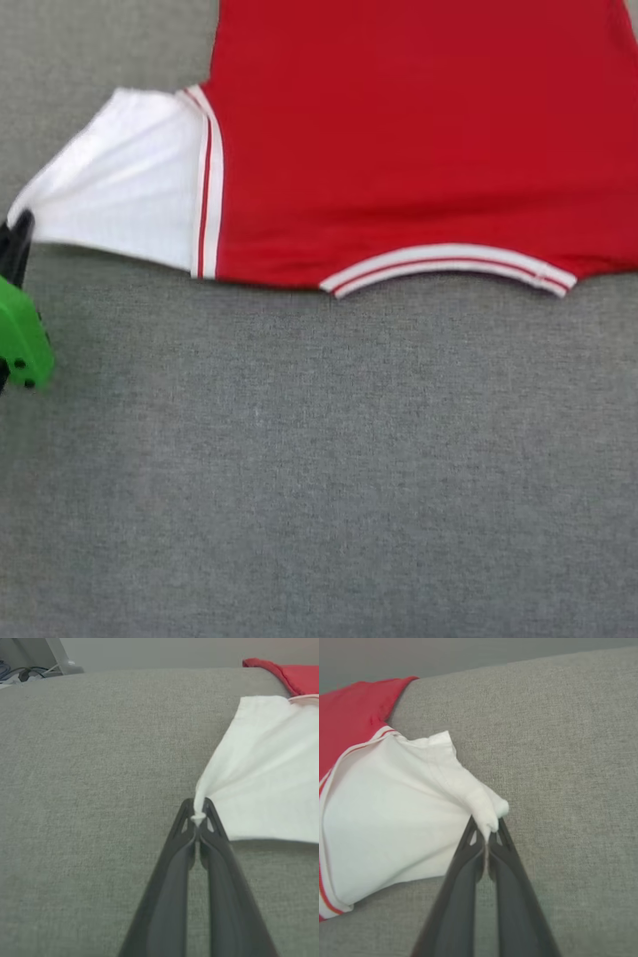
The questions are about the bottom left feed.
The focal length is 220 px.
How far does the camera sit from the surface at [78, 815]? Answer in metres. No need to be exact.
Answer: 0.16 metres
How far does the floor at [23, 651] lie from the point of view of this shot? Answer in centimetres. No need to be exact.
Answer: 101 centimetres
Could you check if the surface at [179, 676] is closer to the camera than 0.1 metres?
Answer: No
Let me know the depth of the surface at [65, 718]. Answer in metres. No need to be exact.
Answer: 0.21 metres
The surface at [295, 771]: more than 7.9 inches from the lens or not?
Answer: No
